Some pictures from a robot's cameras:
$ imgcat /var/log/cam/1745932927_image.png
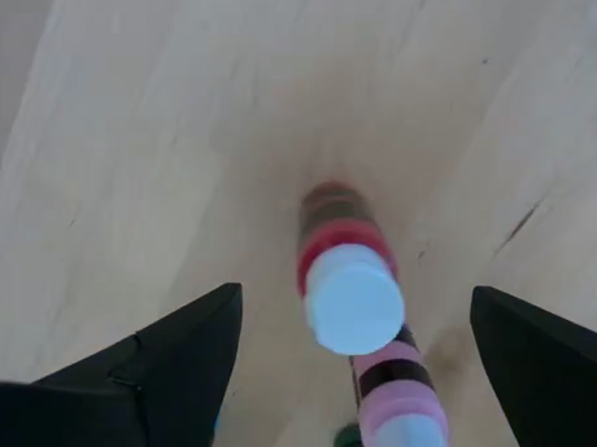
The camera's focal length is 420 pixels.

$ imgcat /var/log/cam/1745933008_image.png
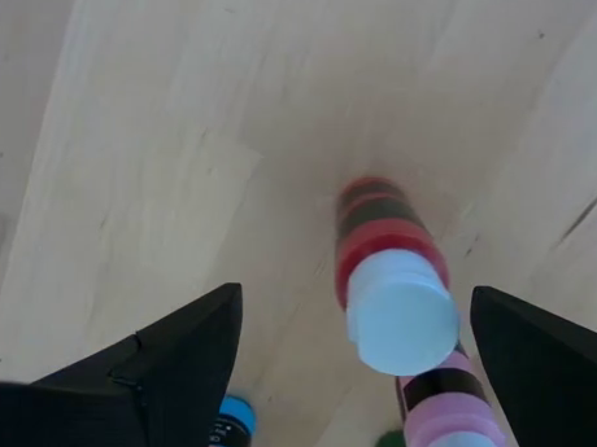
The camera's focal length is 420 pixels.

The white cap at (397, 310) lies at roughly 0.10 metres from the camera.
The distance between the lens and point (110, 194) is 0.20 metres.
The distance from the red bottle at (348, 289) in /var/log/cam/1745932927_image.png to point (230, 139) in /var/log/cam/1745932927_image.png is 0.11 metres.
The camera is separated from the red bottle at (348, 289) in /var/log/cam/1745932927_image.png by 0.11 metres.
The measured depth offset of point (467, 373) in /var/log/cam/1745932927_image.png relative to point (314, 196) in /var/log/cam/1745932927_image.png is 0.04 metres.
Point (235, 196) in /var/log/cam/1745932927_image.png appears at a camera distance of 0.21 metres.
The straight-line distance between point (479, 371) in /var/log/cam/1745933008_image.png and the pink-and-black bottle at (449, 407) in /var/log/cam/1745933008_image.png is 0.09 metres.
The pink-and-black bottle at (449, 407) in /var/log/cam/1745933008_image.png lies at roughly 0.14 metres from the camera.
